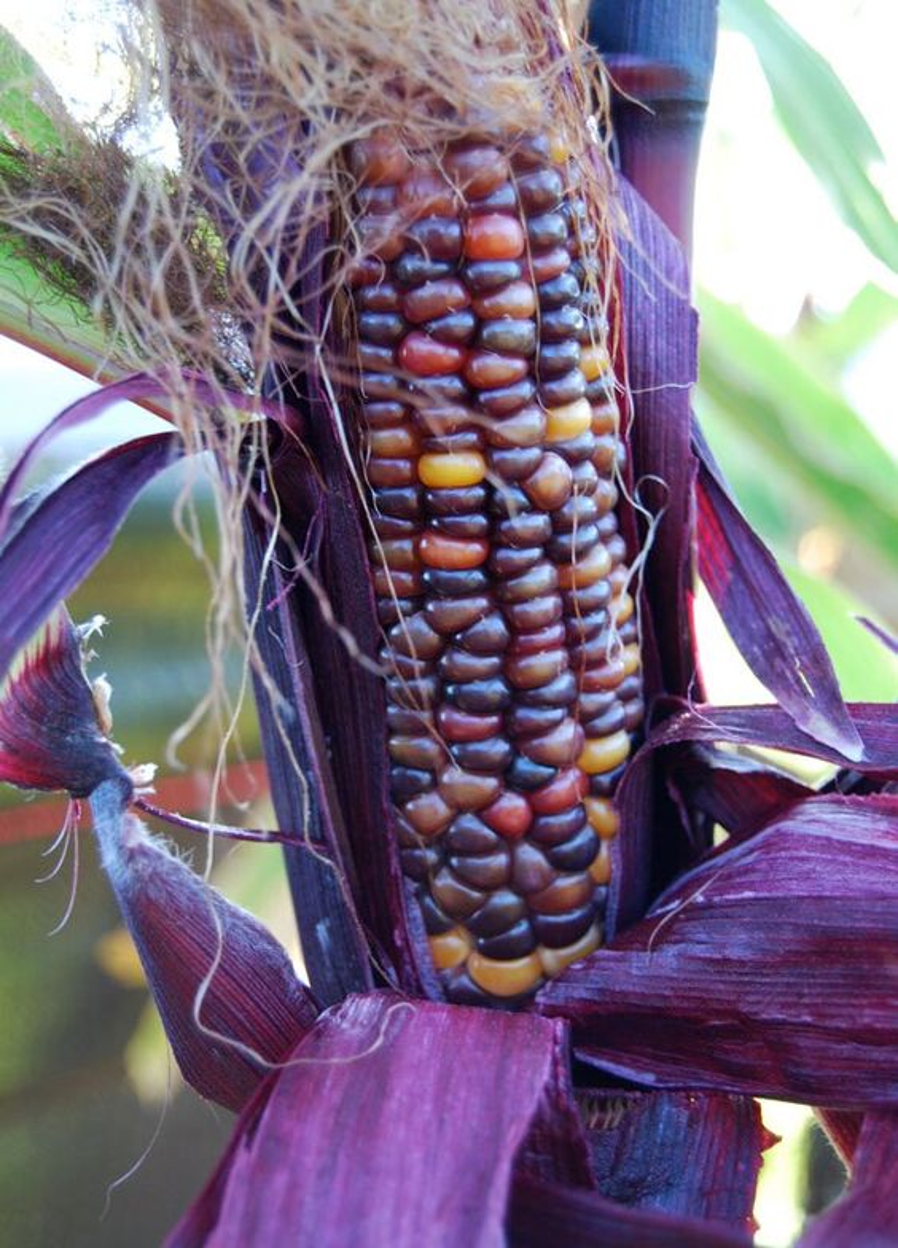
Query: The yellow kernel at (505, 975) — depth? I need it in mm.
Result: About 255 millimeters.
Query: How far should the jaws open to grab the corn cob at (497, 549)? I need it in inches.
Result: Roughly 1.3 inches.
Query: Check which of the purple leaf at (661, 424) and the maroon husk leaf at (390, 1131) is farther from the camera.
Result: Looks like the purple leaf.
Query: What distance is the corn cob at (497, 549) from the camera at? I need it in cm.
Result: It's roughly 24.4 centimeters from the lens.
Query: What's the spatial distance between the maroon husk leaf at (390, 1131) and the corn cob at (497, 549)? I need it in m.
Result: Somewhere around 0.077 meters.
